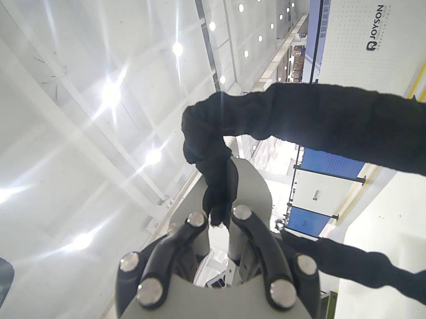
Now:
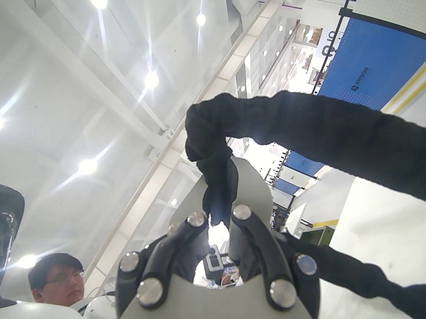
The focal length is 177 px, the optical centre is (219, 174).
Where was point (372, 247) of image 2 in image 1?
[369, 307]
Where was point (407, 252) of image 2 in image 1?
[397, 306]
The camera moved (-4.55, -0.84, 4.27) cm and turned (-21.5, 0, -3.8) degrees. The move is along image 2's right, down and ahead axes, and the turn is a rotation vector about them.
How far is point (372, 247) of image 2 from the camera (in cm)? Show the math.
Same point in image 1: (369, 307)
Lens distortion: too large to triangulate
Depth by eye ≈ 37.1 cm
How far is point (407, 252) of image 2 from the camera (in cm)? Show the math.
Same point in image 1: (397, 306)
Lens distortion: too large to triangulate
Depth by eye ≈ 27.9 cm
